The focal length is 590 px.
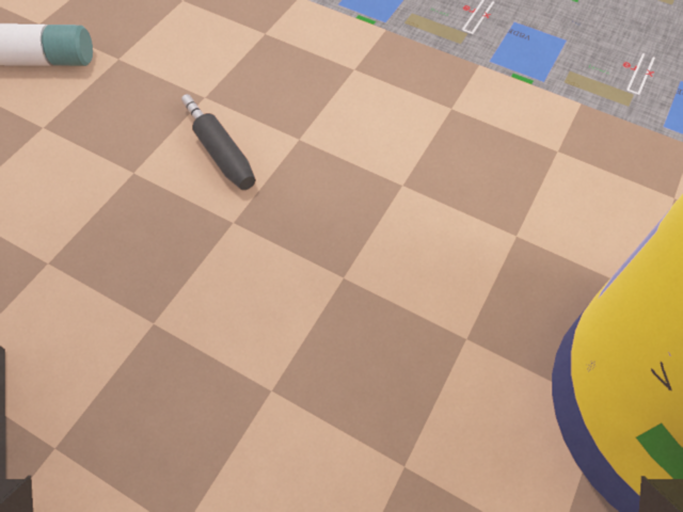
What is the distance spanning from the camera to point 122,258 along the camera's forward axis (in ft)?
0.565

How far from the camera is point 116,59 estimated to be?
0.214 m

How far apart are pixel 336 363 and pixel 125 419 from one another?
55 millimetres

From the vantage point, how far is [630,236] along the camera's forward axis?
0.586 ft

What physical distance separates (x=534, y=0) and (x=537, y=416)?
1322mm

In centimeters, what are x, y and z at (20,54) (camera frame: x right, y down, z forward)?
(-11.0, -6.9, 20.3)

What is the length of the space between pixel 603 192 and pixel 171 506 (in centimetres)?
15.3

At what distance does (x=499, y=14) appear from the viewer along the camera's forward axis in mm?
1250

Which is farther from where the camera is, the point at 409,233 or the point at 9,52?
the point at 9,52

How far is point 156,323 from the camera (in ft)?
0.531

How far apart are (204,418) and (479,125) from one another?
0.128 meters

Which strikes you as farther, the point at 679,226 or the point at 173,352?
the point at 173,352

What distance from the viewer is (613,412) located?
4.81 inches

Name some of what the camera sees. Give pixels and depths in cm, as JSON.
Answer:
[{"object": "plug", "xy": [220, 146], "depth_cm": 18.3}]

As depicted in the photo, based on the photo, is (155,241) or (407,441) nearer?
(407,441)

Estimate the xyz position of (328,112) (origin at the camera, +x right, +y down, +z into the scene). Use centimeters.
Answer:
(-0.5, -4.9, 20.3)

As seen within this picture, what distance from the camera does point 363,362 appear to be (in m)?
0.157

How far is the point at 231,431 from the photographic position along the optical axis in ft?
0.484
